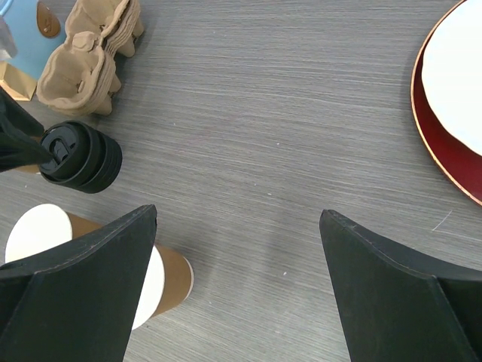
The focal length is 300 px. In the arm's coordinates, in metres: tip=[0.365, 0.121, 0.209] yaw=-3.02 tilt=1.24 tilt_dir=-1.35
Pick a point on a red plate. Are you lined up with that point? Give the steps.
Red plate: pixel (461, 164)
Going straight down, the gripper lands at: (290, 255)
Gap right in the picture ≈ 0.172 m
Gap up in the picture ≈ 0.078 m
Picture right, in the arm's axes = (cos(yaw), sin(yaw)) = (cos(-3.02), sin(-3.02)) = (-0.993, -0.121)
Picture up, in the arm's axes = (-sin(yaw), cos(yaw)) = (0.121, -0.993)
Move = gap right × picture right + gap up × picture up = 0.172 × (-0.993, -0.121) + 0.078 × (0.121, -0.993) = (-0.161, -0.098) m
New position = tip + move = (0.365, 0.121) + (-0.161, -0.098) = (0.204, 0.023) m
Length of the move = √((-0.161)² + (-0.098)²) = 0.188 m
Lined up (within 0.02 m)? 0.188 ≥ 0.02, so no
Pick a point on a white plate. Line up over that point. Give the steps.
White plate: pixel (453, 56)
Going straight down, the gripper lands at: (290, 255)
Gap right in the picture ≈ 0.182 m
Gap up in the picture ≈ 0.187 m
Picture right, in the arm's axes = (cos(yaw), sin(yaw)) = (cos(-3.02), sin(-3.02)) = (-0.993, -0.121)
Picture up, in the arm's axes = (-sin(yaw), cos(yaw)) = (0.121, -0.993)
Move = gap right × picture right + gap up × picture up = 0.182 × (-0.993, -0.121) + 0.187 × (0.121, -0.993) = (-0.158, -0.208) m
New position = tip + move = (0.365, 0.121) + (-0.158, -0.208) = (0.207, -0.087) m
Length of the move = √((-0.158)² + (-0.208)²) = 0.261 m
Already lined up (within 0.02 m)? 0.261 ≥ 0.02, so no
